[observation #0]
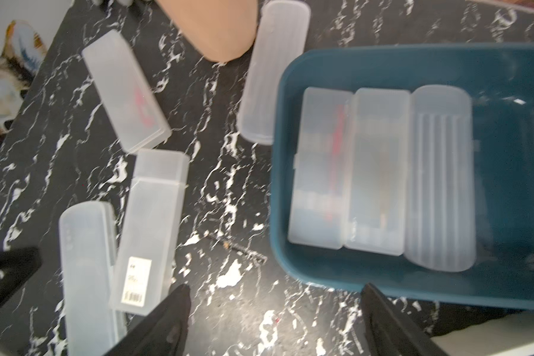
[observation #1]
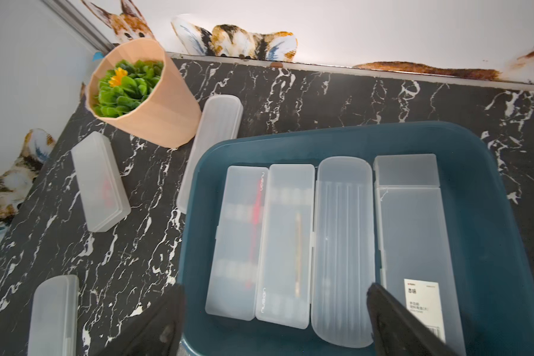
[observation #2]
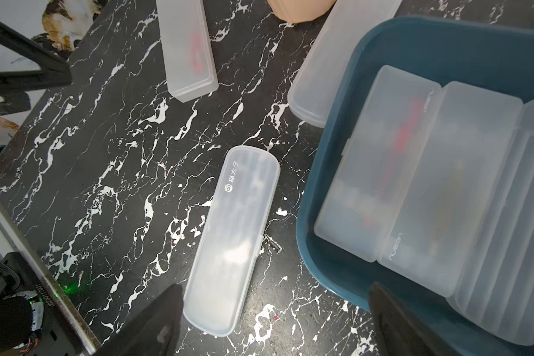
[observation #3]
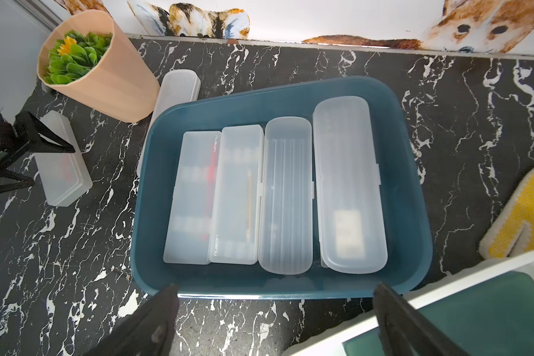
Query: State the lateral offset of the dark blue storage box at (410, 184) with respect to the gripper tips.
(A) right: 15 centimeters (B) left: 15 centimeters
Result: (A) right: 15 centimeters
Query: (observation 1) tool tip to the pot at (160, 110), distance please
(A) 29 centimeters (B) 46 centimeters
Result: (A) 29 centimeters
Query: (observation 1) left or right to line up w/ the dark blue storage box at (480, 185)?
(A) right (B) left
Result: (A) right
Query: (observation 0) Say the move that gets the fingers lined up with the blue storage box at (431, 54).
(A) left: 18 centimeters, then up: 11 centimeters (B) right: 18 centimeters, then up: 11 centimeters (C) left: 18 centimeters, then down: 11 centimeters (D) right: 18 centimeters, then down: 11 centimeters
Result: (B) right: 18 centimeters, then up: 11 centimeters
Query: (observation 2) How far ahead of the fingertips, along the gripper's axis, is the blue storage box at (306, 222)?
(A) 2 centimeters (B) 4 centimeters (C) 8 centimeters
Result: (C) 8 centimeters
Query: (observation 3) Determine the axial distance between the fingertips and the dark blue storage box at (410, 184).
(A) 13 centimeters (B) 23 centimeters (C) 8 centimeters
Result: (A) 13 centimeters
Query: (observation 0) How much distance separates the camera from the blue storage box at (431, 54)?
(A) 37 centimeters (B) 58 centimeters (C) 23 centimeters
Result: (C) 23 centimeters
